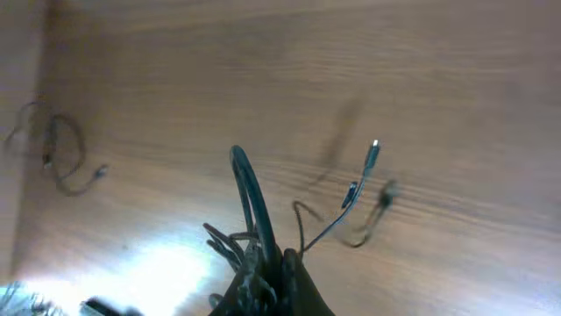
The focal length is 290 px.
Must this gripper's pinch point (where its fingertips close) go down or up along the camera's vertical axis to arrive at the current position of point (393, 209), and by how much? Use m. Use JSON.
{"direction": "down", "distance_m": 0.032}

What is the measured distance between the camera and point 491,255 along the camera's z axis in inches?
12.44

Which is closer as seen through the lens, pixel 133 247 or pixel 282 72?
pixel 282 72

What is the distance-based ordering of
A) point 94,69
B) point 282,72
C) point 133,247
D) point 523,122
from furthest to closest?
point 94,69 → point 133,247 → point 282,72 → point 523,122

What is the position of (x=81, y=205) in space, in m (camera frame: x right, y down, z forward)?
(-0.456, 0.112, 0.653)

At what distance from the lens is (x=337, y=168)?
39.9 centimetres

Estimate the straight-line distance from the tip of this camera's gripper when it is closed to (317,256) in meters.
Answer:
0.330

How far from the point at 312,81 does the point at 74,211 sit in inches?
24.83

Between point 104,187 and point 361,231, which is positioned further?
point 104,187

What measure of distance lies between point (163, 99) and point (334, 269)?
0.436m

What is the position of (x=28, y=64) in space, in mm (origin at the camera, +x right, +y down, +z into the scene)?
(-671, -250, 758)

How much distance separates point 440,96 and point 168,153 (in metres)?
0.457

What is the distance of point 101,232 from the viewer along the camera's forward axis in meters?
0.616

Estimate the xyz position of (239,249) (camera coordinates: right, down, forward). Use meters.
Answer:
(-0.061, 0.147, 0.452)

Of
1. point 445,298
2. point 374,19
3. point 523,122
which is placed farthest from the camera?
point 374,19

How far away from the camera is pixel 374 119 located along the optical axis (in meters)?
0.380

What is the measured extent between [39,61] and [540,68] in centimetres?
106.3

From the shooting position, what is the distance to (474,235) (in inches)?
12.74

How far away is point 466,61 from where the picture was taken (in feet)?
1.109

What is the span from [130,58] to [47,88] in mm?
326

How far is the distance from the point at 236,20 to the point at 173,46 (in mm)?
148

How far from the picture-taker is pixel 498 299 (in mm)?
311

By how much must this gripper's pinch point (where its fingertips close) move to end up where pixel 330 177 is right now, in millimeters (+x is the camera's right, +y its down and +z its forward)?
(74, -6, 307)

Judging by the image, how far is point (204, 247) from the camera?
1.609 ft

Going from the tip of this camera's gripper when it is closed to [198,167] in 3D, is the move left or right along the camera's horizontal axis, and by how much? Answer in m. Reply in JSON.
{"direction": "left", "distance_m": 0.141}

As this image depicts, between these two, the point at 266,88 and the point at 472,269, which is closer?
the point at 472,269

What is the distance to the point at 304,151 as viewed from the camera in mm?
421
